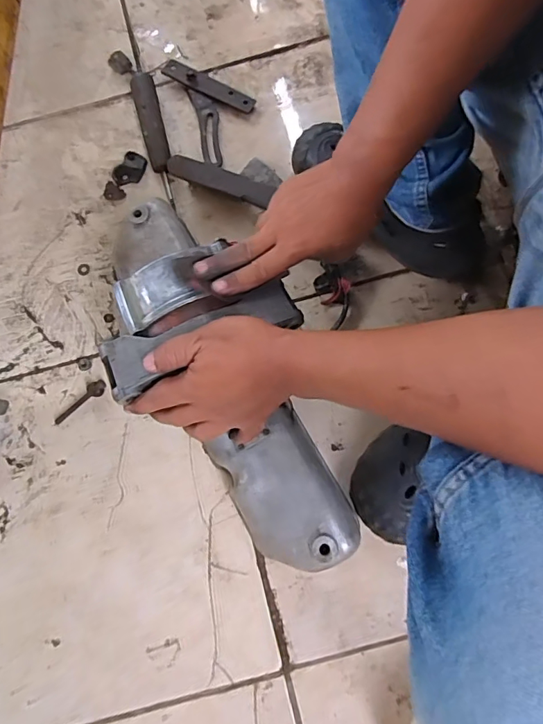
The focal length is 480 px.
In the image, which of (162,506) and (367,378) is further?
(162,506)

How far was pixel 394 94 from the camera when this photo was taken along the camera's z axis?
12.91 inches

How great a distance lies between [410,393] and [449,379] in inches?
0.99

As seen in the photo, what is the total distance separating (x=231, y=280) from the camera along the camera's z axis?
0.41 m

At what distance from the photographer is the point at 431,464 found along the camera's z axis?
11.09 inches

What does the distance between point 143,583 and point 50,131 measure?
2.164ft

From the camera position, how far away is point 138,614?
1.919 ft

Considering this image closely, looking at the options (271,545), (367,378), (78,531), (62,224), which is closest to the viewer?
(367,378)

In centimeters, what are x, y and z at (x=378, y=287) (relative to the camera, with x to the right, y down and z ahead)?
(14.2, -10.3, 64.4)

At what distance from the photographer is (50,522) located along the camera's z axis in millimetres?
599

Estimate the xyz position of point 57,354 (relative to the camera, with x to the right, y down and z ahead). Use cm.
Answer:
(-29.1, -1.3, 63.8)

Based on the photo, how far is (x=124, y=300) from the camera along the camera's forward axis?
0.43 metres

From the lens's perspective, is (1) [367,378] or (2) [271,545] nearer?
(1) [367,378]

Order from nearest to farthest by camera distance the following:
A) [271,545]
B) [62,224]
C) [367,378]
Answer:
[367,378] < [271,545] < [62,224]

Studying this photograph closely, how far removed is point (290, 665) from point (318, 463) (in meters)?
0.23

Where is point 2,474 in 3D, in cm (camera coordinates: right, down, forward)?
(-34.0, 13.9, 60.8)

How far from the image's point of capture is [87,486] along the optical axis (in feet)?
1.99

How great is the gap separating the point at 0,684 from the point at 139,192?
2.079 ft

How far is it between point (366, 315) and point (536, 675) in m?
0.48

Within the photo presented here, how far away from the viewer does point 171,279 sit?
419 mm

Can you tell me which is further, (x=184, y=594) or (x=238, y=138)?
(x=238, y=138)

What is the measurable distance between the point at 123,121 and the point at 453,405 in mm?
688

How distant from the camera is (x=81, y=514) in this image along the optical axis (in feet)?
1.97
